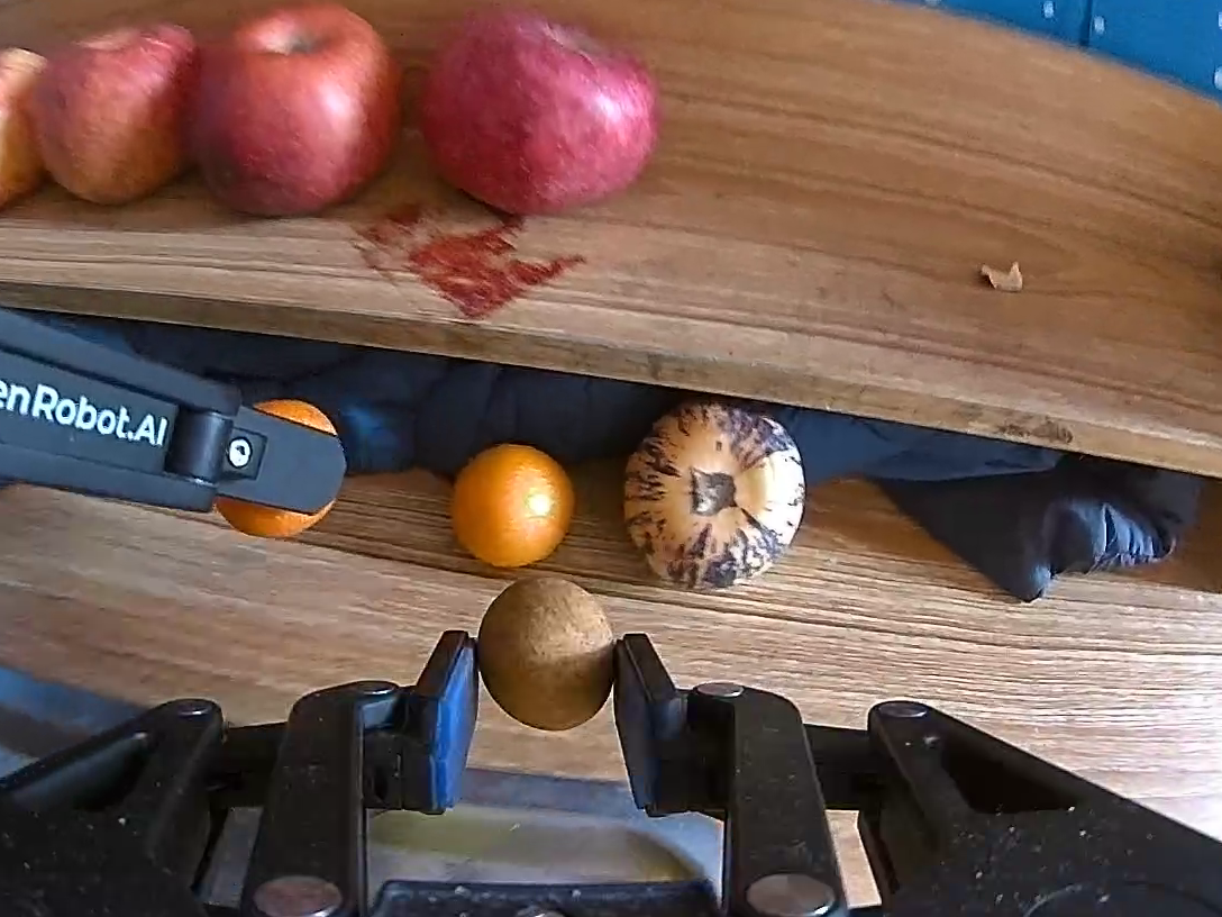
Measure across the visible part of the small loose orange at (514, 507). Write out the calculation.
Physical span ≈ 3.4 cm
Endpoints: (449, 507), (574, 507)
Span in pixels = 574 − 449 = 125 px
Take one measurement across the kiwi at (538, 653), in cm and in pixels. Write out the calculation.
Physical span ≈ 2.1 cm
Endpoints: (477, 653), (613, 653)
Span in pixels = 613 − 477 = 136 px
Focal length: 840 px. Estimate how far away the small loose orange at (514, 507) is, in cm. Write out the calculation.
Distance from the camera = focal length × physical span / span in pixels = 840 × 3.4 / 125 = 22.8 cm
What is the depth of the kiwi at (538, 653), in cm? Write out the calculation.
Distance from the camera = focal length × physical span / span in pixels = 840 × 2.1 / 136 = 13.0 cm
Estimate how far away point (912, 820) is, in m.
0.071
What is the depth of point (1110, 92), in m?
0.217
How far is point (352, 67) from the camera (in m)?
0.221
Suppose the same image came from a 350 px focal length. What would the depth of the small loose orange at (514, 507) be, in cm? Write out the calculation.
Distance from the camera = focal length × physical span / span in pixels = 350 × 3.4 / 125 = 9.5 cm
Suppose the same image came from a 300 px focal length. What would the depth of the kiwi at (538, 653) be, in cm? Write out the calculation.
Distance from the camera = focal length × physical span / span in pixels = 300 × 2.1 / 136 = 4.6 cm
